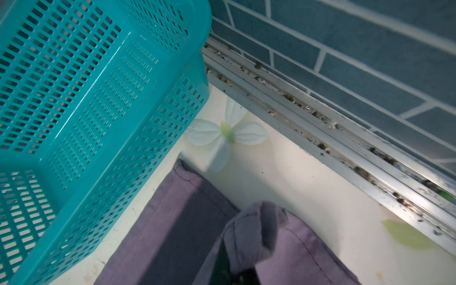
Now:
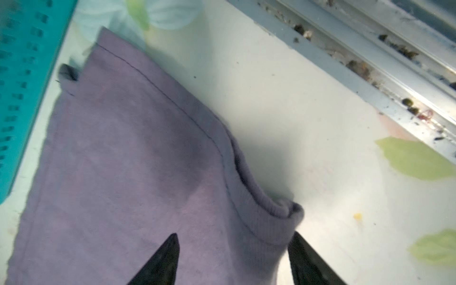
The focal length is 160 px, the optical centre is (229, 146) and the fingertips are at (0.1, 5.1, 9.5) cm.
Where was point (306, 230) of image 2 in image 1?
out of view
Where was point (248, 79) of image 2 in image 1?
[297, 177]
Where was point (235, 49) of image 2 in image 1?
[288, 159]
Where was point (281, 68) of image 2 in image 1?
[315, 172]
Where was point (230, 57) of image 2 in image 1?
[285, 163]
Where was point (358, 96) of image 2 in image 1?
[364, 191]
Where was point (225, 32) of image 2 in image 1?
[281, 149]
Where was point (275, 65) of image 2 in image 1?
[312, 170]
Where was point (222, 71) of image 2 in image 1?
[281, 171]
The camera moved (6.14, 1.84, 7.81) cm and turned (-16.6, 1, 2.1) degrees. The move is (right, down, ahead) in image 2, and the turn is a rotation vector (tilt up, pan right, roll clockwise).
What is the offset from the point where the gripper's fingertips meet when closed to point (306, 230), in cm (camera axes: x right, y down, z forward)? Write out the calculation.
Match in image 1: out of view, so can't triangulate
Estimated depth ≈ 11.1 cm
Right of the camera ≈ 5.3 cm
Down from the camera ≈ 5.4 cm
Offset = (right, down, depth) - fingertips = (5.3, 5.4, 11.1) - (0.1, 5.1, 9.5) = (5.2, 0.3, 1.6) cm
Is that point where the fingertips would close? no
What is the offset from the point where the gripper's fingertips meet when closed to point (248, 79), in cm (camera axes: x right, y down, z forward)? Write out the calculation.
Match in image 1: (297, 177)
Lens distortion: small, but non-square pixels can throw off triangulation
Estimated depth ≈ 10.8 cm
Right of the camera ≈ 1.3 cm
Down from the camera ≈ -4.2 cm
Offset = (right, down, depth) - fingertips = (1.3, -4.2, 10.8) - (0.1, 5.1, 9.5) = (1.2, -9.3, 1.3) cm
Is that point where the fingertips would close? no
